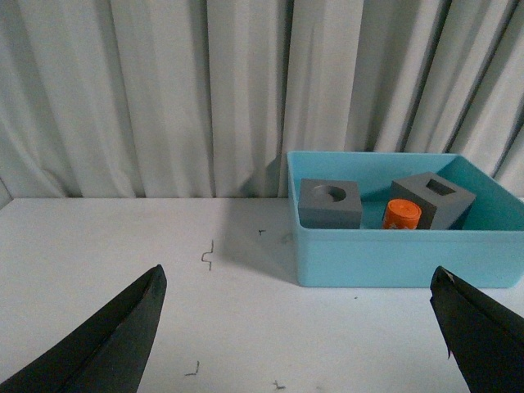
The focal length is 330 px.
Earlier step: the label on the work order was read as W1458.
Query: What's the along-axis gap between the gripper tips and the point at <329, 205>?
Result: 307 mm
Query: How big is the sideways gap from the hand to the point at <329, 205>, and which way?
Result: 84 mm right
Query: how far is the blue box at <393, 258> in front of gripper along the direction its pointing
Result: 238 mm
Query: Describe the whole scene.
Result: An open teal bin sits on a white surface, holding two dark grey blocks with recesses and a small rounded orange object. A pale grey curtain hangs behind it. Two dark gripper fingers reach in from the lower corners, and the surface has a few small dark marks.
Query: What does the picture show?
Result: It shows a gripper's view of a white surface with an open teal bin holding two dark grey blocks and an orange object, in front of a pale curtain.
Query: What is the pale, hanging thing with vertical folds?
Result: It is a curtain.
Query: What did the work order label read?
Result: W1458
